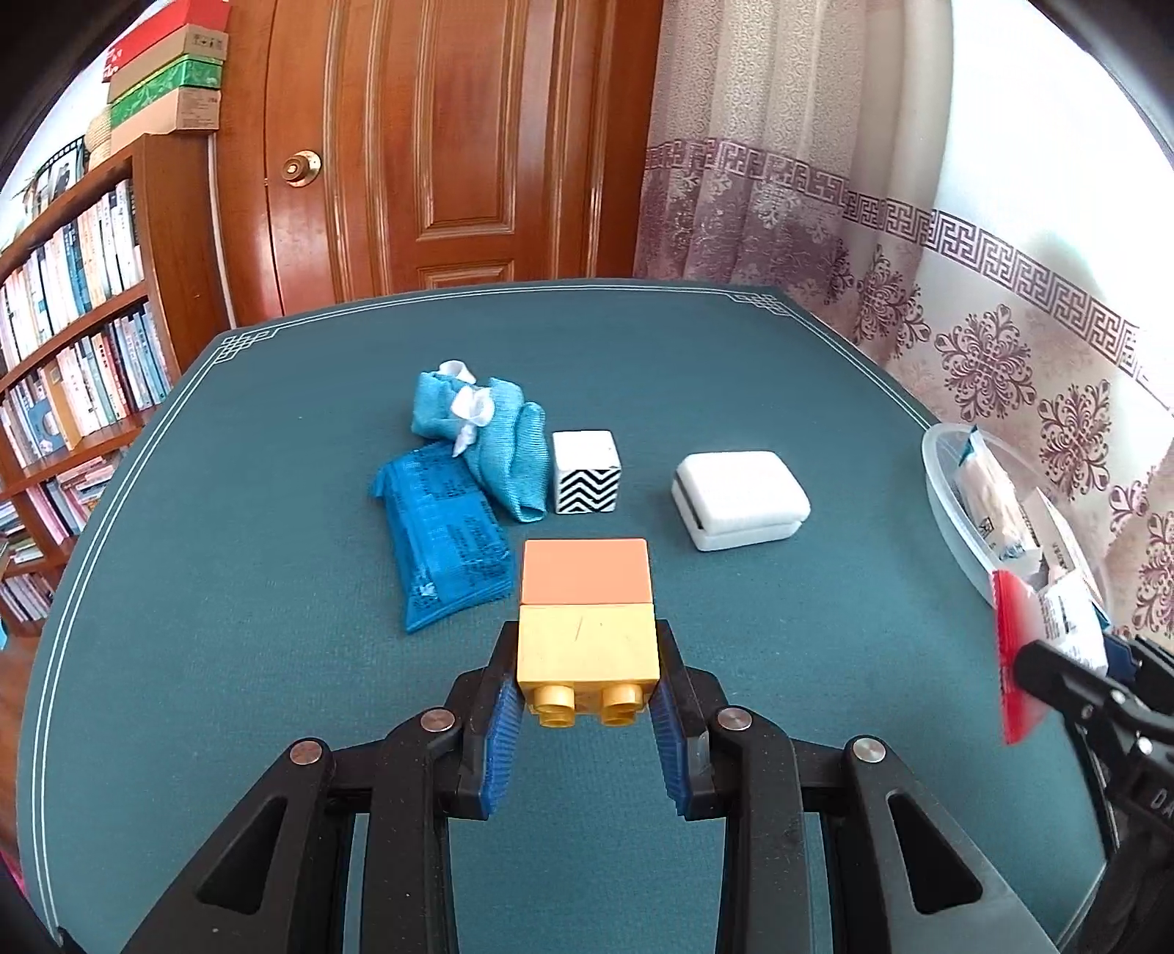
**Question:** Is the zigzag cube seen at (585, 455) more than 70 millimetres wide, edge to edge?
**Answer:** no

**Question:** how far apart the white box seen at (735, 498) and the blue cloth bag seen at (507, 459)
(Unit: mm) No need to be exact.
**Answer:** 108 millimetres

